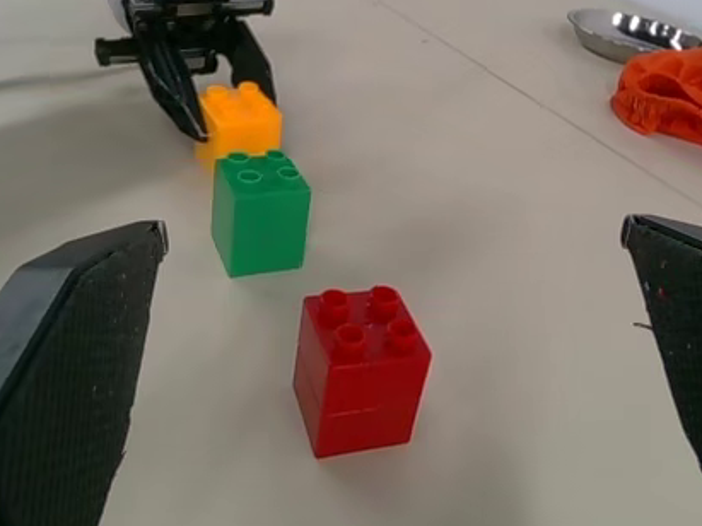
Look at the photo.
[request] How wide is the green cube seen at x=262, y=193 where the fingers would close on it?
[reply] about 4.1 cm
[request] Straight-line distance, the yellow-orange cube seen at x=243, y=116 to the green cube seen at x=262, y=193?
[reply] about 7.0 cm
